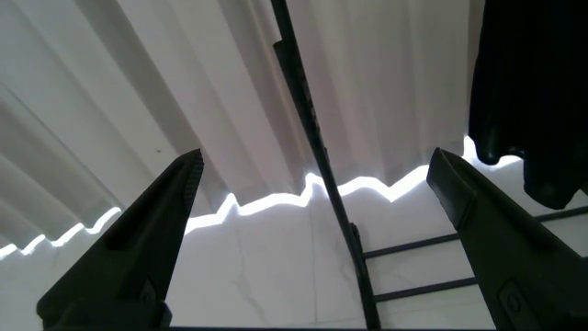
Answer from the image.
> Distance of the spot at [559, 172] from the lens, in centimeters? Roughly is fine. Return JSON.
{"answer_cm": 52}
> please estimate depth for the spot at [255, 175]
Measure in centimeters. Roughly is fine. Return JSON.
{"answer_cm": 109}
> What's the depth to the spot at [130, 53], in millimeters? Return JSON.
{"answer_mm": 823}
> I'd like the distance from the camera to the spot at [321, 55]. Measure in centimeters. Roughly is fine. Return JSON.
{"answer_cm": 83}
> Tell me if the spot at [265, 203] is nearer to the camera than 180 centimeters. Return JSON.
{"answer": true}
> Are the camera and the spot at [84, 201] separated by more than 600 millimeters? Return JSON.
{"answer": true}
